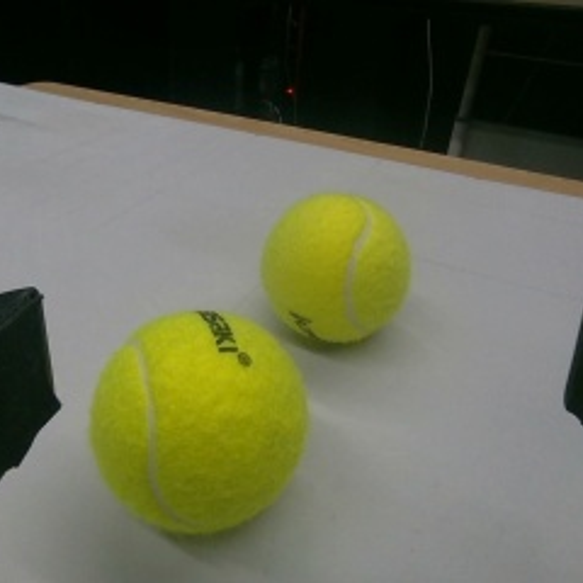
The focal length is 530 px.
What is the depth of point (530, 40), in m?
1.322
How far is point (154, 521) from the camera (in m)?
0.149
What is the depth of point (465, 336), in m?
0.254
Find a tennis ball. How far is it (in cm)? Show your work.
Location: (197, 416)
Edge pixels: (199, 312), (199, 533)
Apparent size = 533 - 312 = 221 px
Physical size: about 6.2 cm
Depth = focal length * physical size / apparent size = 530 * 6.2 / 221 = 14.9 cm
